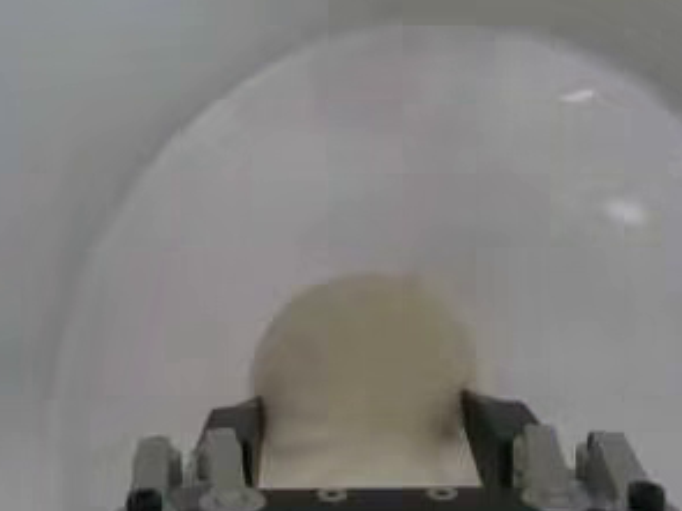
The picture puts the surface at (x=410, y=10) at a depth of 32.5 cm.
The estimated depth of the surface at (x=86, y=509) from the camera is 29.1 cm.
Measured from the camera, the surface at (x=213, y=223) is 29.5 cm away.
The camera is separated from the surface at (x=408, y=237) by 31.8 cm.
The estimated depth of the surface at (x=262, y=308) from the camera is 30.6 cm.
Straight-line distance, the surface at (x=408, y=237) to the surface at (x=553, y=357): 8.3 cm.
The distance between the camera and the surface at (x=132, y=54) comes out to 30.6 cm.
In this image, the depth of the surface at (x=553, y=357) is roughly 33.1 cm.
